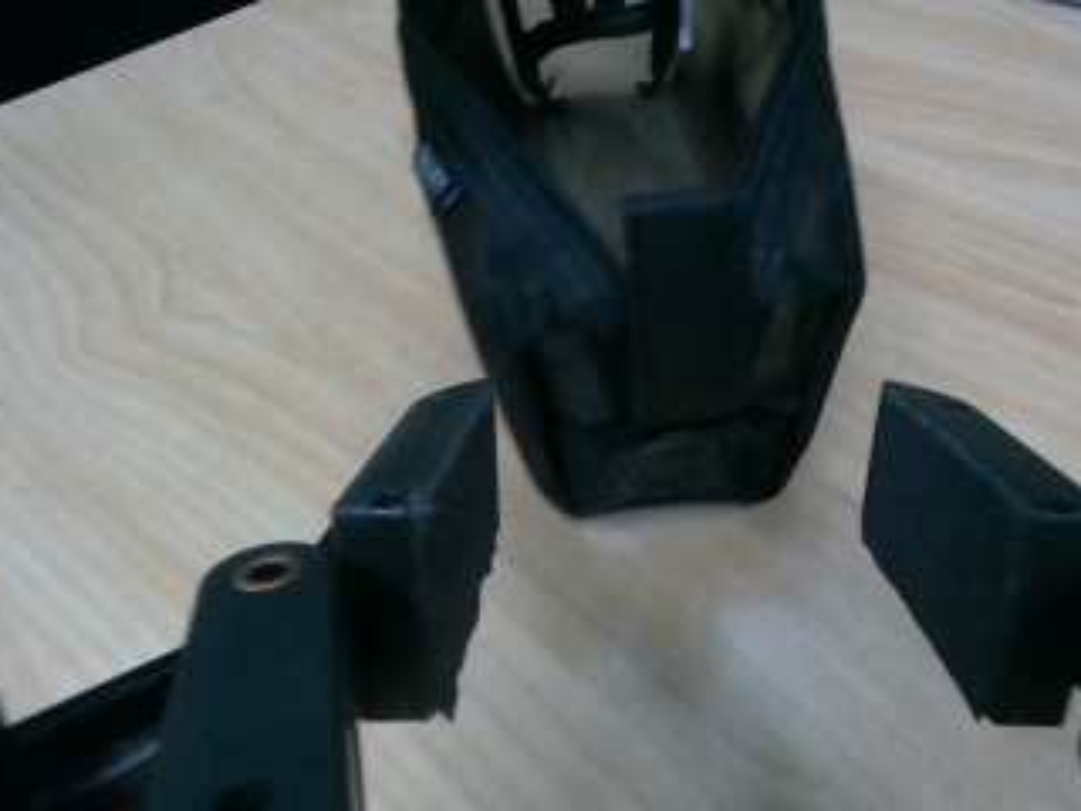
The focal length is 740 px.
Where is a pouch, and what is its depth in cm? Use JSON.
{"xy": [643, 211], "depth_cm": 10.7}
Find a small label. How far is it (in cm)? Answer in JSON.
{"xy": [440, 187], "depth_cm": 14.0}
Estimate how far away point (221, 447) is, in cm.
19.1
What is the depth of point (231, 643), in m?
0.06
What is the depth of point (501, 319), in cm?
12.9
